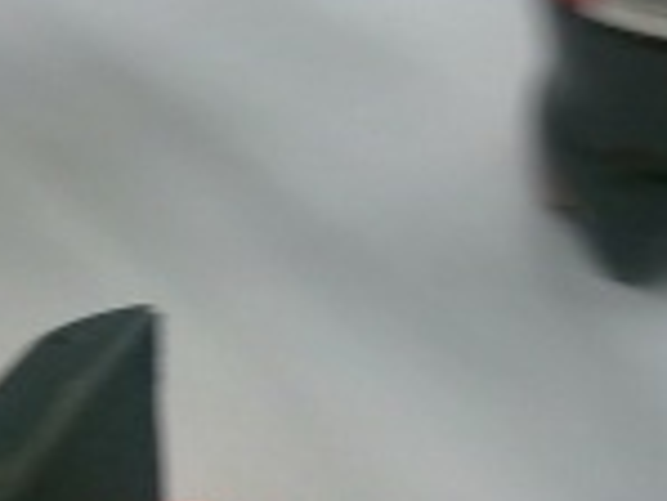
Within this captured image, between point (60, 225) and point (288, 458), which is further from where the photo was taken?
point (60, 225)

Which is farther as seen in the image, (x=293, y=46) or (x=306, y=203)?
(x=293, y=46)

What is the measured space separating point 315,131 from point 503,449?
0.354ft

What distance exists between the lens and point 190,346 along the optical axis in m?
0.211

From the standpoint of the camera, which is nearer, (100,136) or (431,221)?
(431,221)

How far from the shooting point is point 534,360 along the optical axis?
0.644 feet

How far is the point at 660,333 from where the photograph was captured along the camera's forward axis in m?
0.197

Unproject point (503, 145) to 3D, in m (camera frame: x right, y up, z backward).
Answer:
(0.043, 0.026, -0.244)

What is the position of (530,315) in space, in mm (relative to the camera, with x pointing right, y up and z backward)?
(42, -14, -205)

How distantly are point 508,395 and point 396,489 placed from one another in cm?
3.0

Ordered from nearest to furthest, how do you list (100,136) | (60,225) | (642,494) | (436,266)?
(642,494) < (436,266) < (60,225) < (100,136)

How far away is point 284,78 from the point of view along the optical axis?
0.904 feet

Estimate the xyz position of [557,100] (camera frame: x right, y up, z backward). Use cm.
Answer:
(4.7, 3.1, -20.1)

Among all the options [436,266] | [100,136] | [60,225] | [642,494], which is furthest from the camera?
[100,136]

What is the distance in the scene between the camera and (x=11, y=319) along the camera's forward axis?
0.224 metres

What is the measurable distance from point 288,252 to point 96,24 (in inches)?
4.82

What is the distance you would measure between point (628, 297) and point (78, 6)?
7.86 inches

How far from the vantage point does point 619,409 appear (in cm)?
18.5

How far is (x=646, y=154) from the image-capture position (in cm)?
19.0

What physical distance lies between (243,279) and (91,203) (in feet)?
0.165

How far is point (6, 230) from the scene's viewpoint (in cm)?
24.6

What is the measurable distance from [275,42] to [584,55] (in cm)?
12.2

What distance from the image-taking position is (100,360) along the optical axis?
8.3cm
